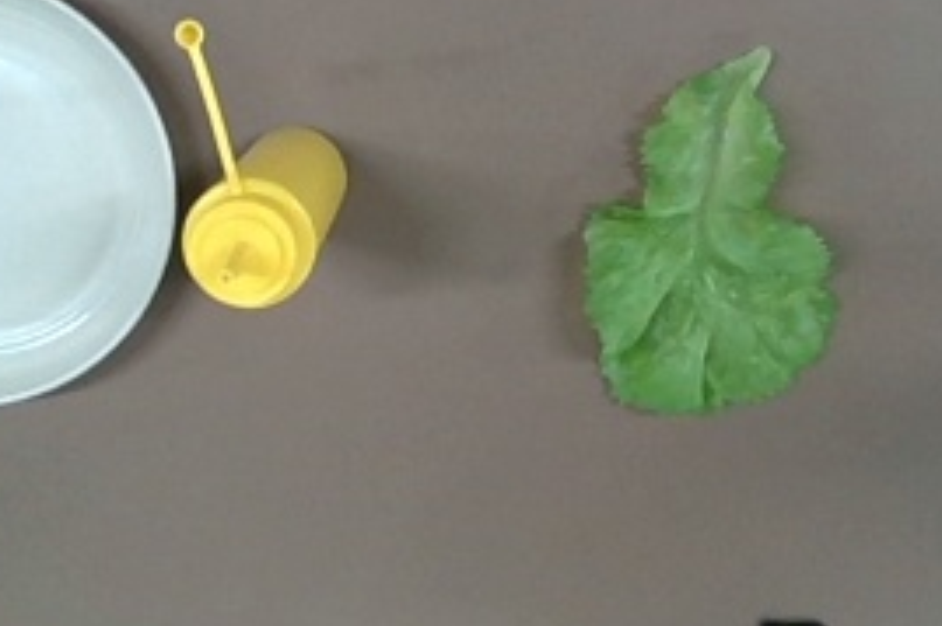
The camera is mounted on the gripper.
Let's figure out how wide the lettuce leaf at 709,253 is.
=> 0.097m.
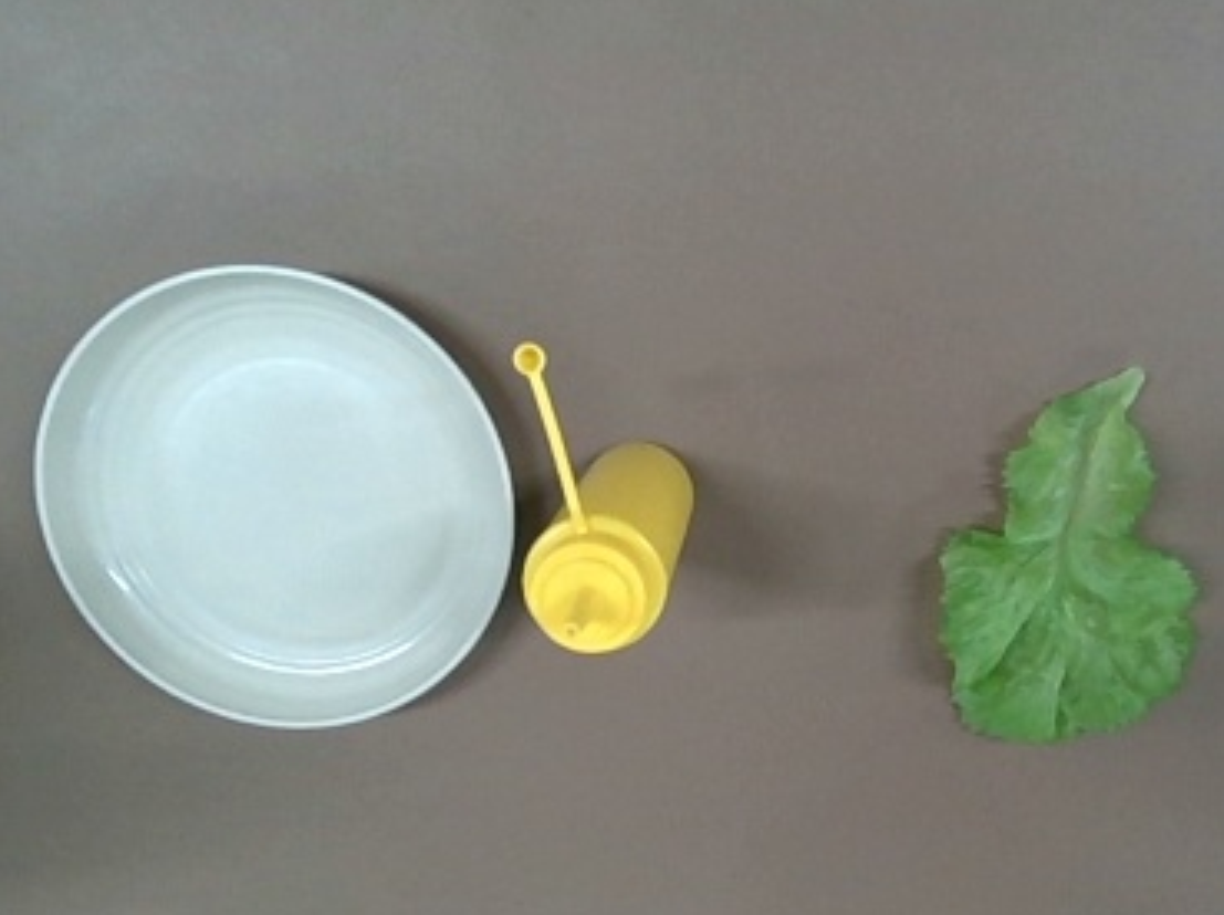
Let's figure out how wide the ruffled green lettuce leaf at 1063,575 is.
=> 0.093m.
